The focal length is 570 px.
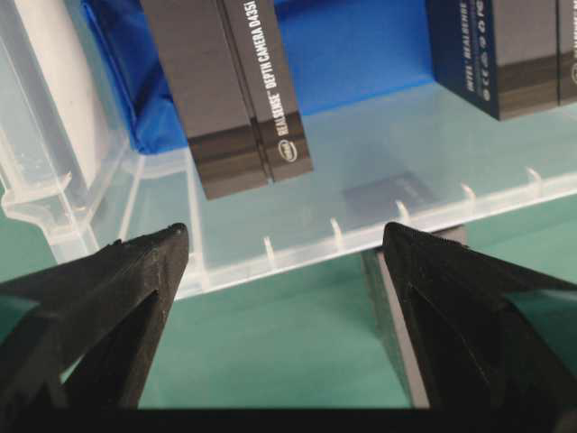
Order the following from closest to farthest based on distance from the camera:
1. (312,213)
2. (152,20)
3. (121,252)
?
(121,252), (152,20), (312,213)

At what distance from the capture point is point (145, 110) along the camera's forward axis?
0.344 metres

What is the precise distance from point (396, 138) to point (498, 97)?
0.058 metres

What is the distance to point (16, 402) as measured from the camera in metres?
0.087

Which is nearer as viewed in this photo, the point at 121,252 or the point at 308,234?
the point at 121,252

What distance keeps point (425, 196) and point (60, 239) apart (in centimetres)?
15.8

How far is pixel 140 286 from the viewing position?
0.429ft

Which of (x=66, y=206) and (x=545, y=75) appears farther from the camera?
(x=545, y=75)

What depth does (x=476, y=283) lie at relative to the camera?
0.107 m

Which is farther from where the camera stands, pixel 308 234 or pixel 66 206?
pixel 308 234

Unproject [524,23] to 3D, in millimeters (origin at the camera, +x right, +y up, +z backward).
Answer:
(115, 89, -269)

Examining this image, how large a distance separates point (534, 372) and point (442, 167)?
0.668 feet

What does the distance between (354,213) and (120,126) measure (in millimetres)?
149

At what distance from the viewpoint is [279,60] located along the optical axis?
0.848 ft

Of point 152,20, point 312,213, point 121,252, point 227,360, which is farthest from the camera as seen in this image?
point 227,360

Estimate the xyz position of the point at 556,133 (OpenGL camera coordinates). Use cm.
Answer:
(14.0, 4.0, -28.8)

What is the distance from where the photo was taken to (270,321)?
45.5 cm

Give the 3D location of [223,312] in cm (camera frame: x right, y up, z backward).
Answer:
(-4.3, -7.8, -44.5)

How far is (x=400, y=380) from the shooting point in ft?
1.404

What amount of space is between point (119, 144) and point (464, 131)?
0.621ft

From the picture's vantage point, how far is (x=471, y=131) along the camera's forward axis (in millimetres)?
308

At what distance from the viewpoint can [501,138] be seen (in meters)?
0.295

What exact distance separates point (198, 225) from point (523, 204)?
14.8cm
